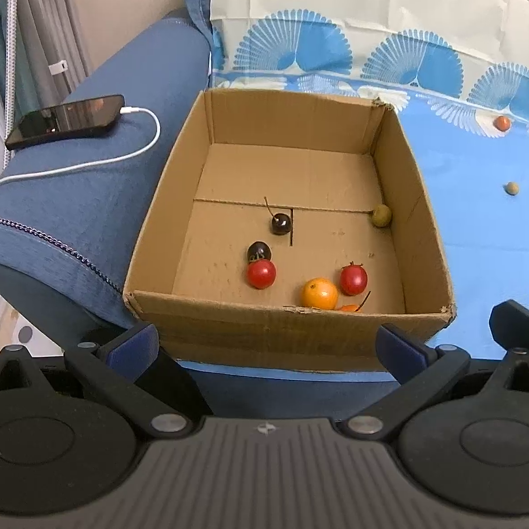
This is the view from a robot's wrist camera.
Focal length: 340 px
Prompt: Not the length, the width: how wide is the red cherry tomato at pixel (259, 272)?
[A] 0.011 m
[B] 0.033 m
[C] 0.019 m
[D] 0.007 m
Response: B

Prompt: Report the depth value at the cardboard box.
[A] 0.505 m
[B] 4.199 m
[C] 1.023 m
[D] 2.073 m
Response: A

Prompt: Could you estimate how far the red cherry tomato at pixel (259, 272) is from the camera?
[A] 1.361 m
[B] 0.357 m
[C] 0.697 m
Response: B

